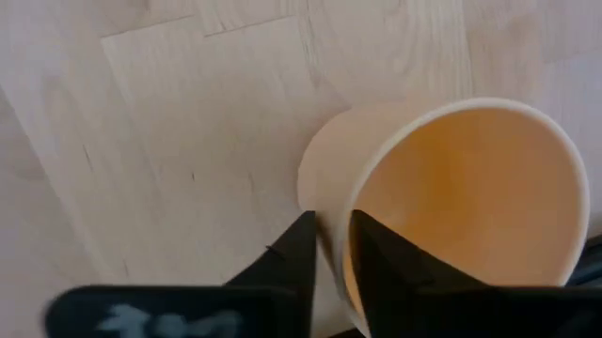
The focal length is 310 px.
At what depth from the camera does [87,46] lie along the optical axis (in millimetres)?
139

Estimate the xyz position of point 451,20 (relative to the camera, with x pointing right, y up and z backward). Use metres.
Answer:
(0.085, 0.085, -0.171)

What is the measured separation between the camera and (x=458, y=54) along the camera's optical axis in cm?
17.6

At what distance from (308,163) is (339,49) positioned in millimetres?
63

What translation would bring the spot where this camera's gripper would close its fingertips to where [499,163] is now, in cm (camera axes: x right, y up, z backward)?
(6.5, 2.1, -0.6)

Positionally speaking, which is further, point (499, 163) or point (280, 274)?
point (499, 163)

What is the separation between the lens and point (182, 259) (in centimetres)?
17.0

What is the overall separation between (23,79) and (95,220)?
73mm

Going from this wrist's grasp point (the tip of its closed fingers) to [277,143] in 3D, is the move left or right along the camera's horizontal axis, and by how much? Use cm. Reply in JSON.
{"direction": "left", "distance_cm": 2.4}

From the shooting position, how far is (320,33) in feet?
0.520

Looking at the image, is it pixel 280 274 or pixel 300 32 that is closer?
pixel 280 274

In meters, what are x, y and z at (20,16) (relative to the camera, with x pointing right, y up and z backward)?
(-0.123, 0.068, -0.132)

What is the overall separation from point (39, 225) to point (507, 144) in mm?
213

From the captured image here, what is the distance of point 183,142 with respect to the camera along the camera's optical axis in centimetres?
15.7

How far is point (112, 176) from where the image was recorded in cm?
15.3

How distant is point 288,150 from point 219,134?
3.7 cm

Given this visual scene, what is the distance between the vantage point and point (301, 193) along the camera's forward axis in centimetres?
16.3

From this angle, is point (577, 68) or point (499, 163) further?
point (577, 68)

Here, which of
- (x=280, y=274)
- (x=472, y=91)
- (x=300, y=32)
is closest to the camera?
(x=280, y=274)

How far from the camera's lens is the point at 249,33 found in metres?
0.152

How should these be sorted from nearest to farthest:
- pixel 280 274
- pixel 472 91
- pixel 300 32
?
pixel 280 274
pixel 300 32
pixel 472 91

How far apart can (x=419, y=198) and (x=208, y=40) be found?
0.136m

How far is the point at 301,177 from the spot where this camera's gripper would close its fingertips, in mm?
60

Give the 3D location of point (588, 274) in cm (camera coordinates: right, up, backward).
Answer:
(20.0, -7.3, -21.1)

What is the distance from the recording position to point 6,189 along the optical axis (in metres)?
0.145

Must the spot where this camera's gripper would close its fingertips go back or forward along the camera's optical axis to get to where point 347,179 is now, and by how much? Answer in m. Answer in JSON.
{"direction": "back", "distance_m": 0.021}

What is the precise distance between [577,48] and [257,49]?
200mm
